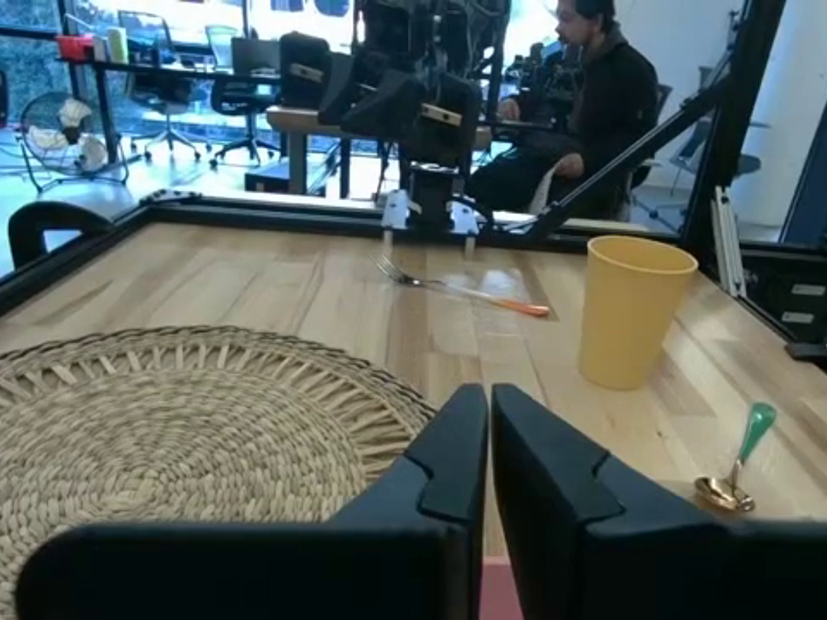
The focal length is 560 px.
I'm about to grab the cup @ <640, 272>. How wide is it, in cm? I'd say 6.6 cm.
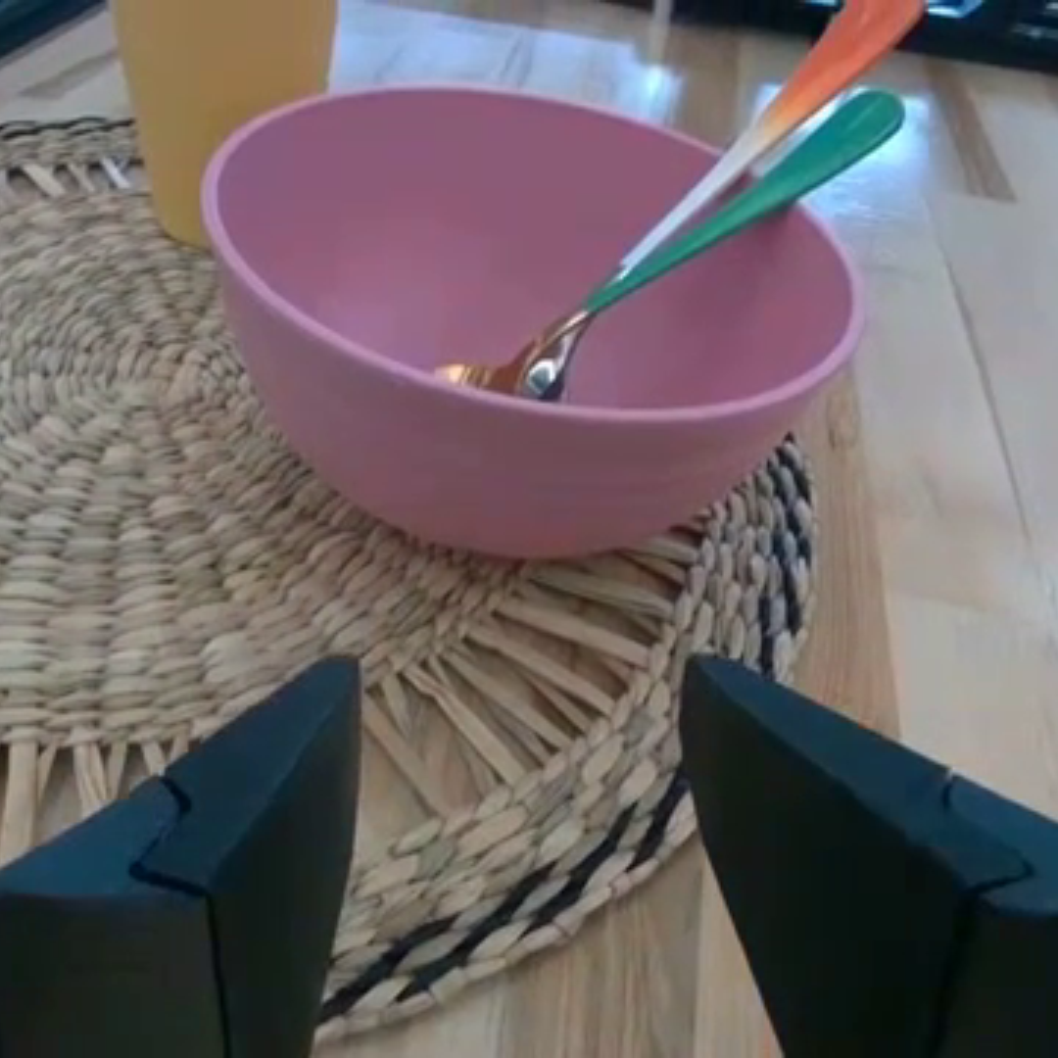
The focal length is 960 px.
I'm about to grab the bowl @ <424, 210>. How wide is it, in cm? I'd say 11.7 cm.
